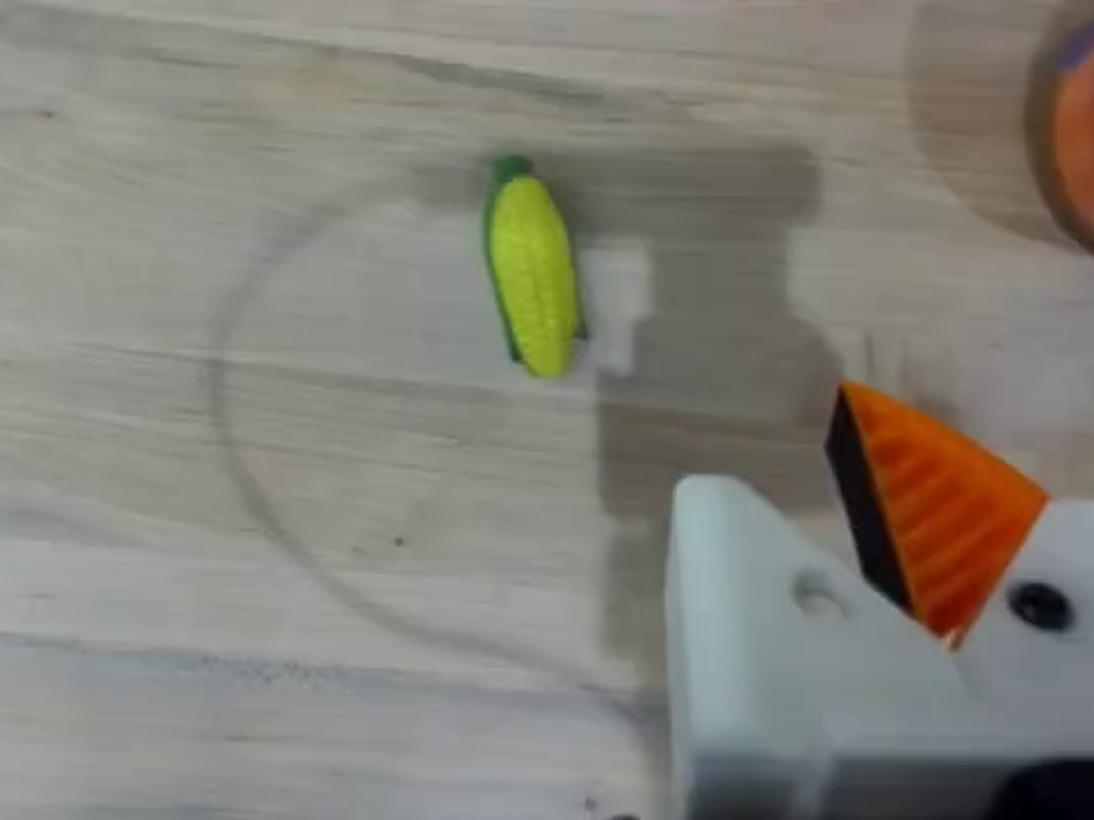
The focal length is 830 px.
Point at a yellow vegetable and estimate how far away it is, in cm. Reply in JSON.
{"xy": [527, 238], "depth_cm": 33.6}
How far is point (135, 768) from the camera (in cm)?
37.7
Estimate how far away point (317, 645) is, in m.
0.379
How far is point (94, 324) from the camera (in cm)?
36.9
